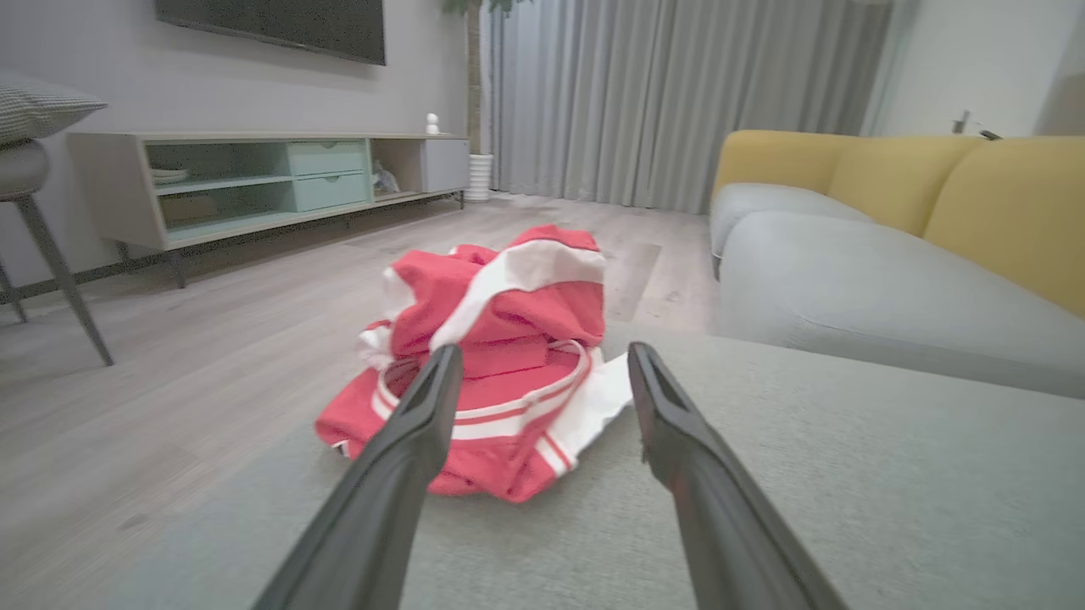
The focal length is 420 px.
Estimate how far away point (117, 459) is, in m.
0.702
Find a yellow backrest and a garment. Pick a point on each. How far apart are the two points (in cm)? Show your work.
Yellow backrest: at (1007, 217), depth ~ 96.6 cm
Garment: at (510, 302), depth ~ 24.8 cm
Difference in the image plane ~ 119.7 cm
Depth difference = 96.6 - 24.8 = 71.8 cm
Straight-line distance = sqrt(difference in the image plane**2 + depth difference**2) = sqrt(119.7**2 + 71.8**2) = 139.6 cm
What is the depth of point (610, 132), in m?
3.443
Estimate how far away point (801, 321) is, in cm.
62.6
